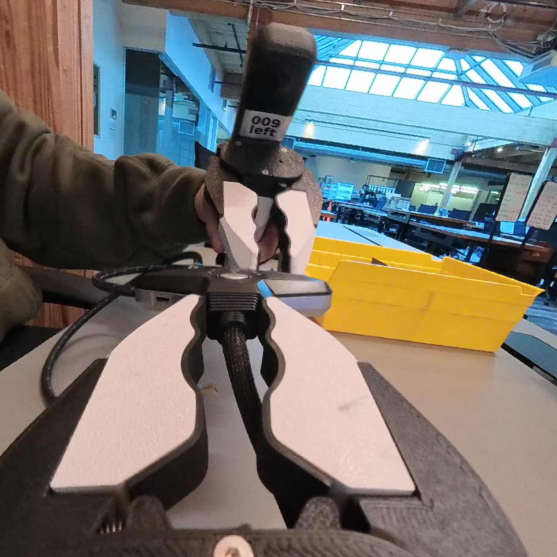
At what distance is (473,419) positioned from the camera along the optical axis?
13.23 inches

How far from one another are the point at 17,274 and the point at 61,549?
38.1 centimetres

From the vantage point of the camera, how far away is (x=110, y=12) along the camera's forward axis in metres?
4.64

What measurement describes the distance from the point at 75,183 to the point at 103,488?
0.40 m

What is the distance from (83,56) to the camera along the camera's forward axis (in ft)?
2.79

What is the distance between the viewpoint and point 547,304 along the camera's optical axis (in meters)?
5.01

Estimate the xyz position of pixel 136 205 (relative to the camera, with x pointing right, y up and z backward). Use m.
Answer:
(-0.164, 0.078, -0.379)

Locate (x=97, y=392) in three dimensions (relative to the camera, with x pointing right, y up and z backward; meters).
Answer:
(-0.044, -0.028, -0.075)

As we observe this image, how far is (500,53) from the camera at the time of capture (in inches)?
202.47

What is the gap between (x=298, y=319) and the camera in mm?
113

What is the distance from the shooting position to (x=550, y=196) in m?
2.92

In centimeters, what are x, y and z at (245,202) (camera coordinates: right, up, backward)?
(-2.8, 5.4, -26.6)

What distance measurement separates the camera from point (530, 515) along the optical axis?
0.23m

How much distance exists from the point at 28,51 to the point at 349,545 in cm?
104.6

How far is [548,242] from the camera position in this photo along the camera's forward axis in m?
3.54
